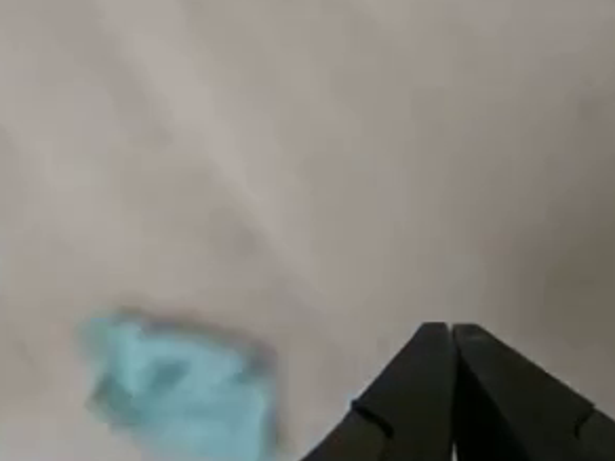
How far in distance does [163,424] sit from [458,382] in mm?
119

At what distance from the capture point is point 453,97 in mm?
112

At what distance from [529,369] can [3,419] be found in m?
0.21

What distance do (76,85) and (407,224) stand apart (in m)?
0.09

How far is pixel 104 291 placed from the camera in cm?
18.6

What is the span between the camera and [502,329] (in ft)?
0.39

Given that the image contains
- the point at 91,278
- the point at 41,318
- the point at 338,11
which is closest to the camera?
the point at 338,11

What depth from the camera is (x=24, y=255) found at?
0.20 m

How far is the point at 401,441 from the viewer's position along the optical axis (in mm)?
66

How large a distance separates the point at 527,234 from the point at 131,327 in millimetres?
111

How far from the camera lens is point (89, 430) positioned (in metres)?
0.21

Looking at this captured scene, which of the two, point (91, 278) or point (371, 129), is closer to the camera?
point (371, 129)

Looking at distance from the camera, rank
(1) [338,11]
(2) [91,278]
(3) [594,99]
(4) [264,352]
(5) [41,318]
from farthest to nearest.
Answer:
(5) [41,318]
(2) [91,278]
(4) [264,352]
(1) [338,11]
(3) [594,99]

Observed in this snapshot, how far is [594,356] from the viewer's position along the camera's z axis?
110 mm

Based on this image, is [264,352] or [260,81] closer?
[260,81]

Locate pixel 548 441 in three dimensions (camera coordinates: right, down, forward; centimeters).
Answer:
(2.4, 2.1, 6.5)

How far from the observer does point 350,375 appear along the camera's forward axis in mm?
144

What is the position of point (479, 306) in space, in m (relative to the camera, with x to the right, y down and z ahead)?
(0.031, 0.014, 0.120)

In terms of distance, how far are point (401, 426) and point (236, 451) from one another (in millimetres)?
110

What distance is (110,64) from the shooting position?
0.16m

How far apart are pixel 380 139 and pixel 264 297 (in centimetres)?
4.8

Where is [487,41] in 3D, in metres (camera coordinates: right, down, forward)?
(0.029, -0.030, 0.106)

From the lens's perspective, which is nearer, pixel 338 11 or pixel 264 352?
pixel 338 11
